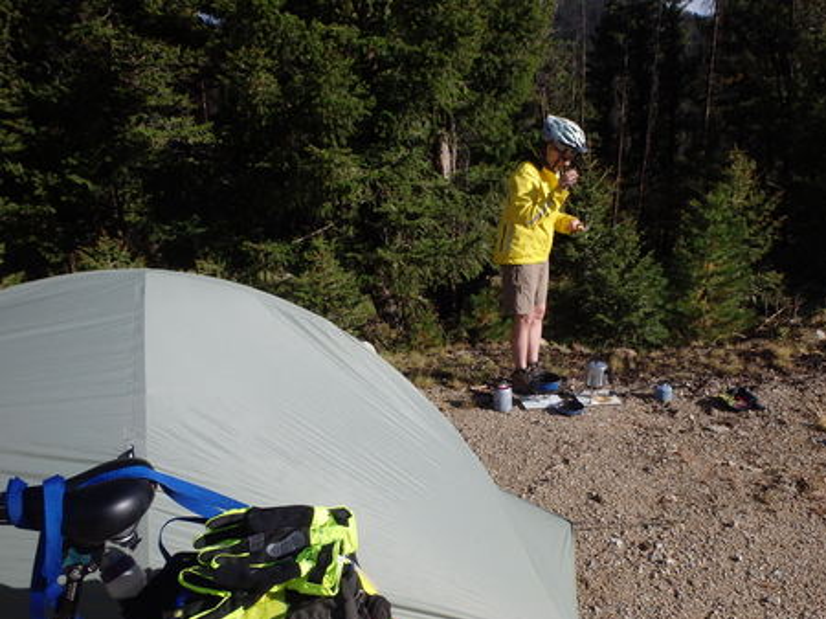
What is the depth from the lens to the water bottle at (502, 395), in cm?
576.6
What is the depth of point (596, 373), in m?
6.28
